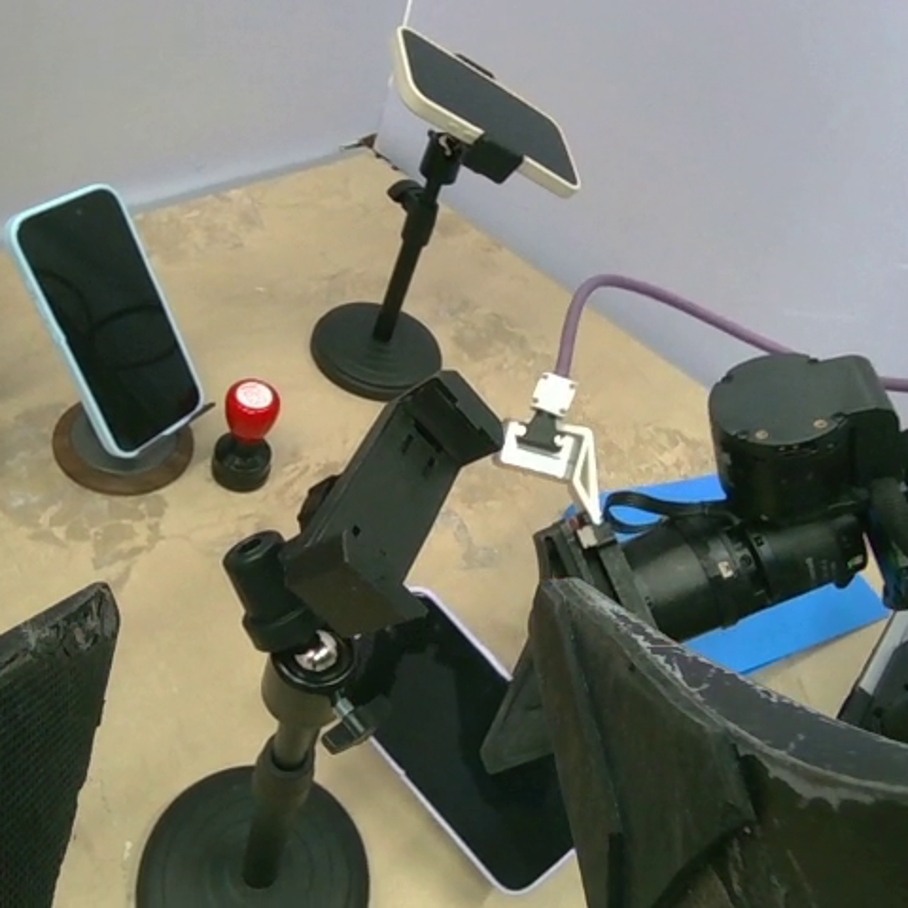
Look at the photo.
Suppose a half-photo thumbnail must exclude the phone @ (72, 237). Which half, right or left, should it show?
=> Right.
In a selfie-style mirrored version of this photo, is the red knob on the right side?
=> Yes.
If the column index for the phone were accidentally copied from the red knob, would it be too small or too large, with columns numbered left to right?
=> Too large.
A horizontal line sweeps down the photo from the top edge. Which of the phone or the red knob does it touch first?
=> The phone.
